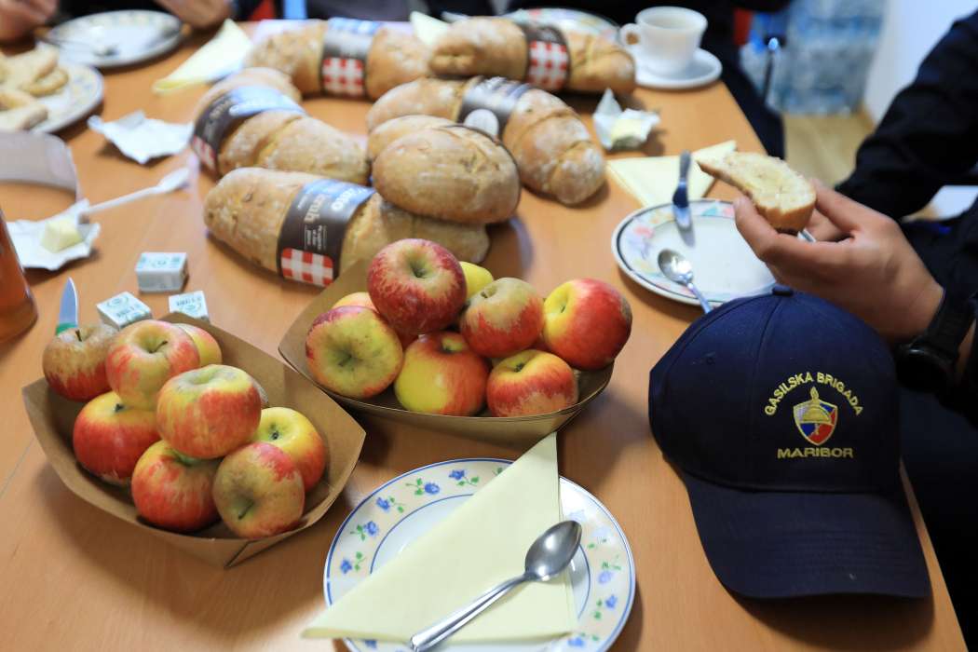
<question>How far off is the crusty bread roll near (364,235) from whoever took this picture? (Unit: centimeters) Roughly is fine.</question>
<answer>92 cm.</answer>
<question>What's the as-the-crow-flies distance from the dessert plate near (701,251) to the folded napkin near (468,568)? (Unit: centimeters) Roughly is fine.</question>
<answer>44 cm.</answer>
<question>Between the dessert plate near (701,251) and the folded napkin near (468,568), which is nearer the lens?</question>
<answer>The folded napkin.</answer>
